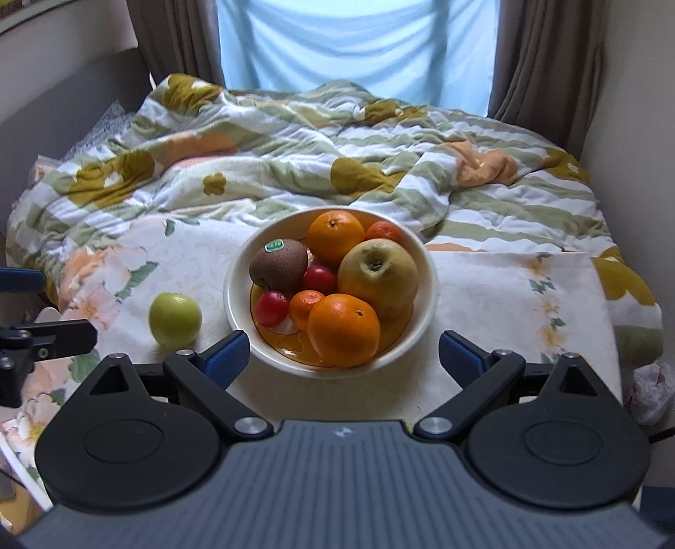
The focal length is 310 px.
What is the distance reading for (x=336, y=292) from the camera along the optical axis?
28.7 cm

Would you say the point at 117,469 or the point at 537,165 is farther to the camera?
the point at 537,165

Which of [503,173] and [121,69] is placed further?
[121,69]

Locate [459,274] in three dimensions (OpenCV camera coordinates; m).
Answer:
(0.128, 0.017, 0.326)

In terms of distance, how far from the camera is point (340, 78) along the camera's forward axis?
4.274 feet

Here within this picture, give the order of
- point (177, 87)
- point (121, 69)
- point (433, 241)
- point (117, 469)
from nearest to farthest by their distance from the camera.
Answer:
1. point (117, 469)
2. point (433, 241)
3. point (177, 87)
4. point (121, 69)

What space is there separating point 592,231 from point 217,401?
33.77 inches

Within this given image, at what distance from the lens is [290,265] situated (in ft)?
0.933

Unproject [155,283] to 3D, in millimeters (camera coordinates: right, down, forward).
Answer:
(-220, 28, 325)

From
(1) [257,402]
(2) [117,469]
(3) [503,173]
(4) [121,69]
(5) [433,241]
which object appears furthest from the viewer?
(4) [121,69]

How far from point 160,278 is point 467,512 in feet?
1.243

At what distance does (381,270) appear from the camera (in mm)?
251

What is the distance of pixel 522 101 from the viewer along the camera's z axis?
3.351 ft

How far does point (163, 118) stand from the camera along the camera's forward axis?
2.988 feet

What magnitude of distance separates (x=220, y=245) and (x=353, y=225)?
0.171 metres

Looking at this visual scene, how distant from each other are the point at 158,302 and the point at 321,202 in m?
0.505

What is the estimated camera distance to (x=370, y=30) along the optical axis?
1114 millimetres

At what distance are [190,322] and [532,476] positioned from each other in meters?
0.276

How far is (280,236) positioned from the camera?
1.121 feet

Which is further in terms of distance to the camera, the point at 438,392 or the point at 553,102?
the point at 553,102

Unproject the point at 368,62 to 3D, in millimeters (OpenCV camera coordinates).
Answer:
(122, -891, 1222)

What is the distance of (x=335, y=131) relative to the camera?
3.128 feet

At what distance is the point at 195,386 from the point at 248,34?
5.423ft
